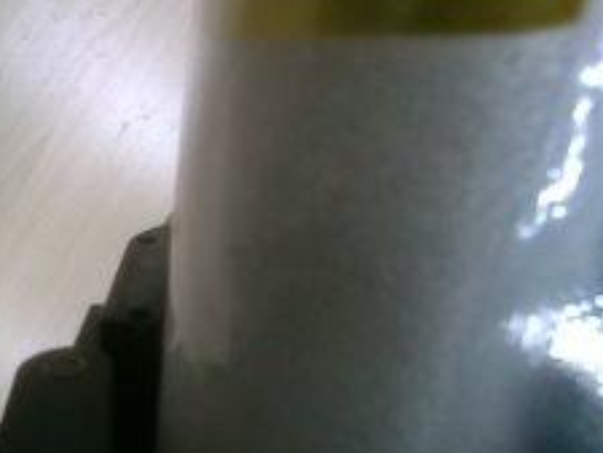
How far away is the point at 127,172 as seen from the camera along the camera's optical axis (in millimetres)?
375

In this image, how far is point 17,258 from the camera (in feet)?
1.03

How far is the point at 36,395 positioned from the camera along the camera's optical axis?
0.201 ft

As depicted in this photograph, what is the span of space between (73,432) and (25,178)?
0.26m

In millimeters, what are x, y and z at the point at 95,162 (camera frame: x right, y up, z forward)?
(-122, 38, 332)

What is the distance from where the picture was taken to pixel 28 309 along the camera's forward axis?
361mm

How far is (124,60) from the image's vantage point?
0.30 m

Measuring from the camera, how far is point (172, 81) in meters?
0.36

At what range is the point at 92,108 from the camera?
296mm

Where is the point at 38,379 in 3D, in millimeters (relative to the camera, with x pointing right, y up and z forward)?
(-31, -18, 64)

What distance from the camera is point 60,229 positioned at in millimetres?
342
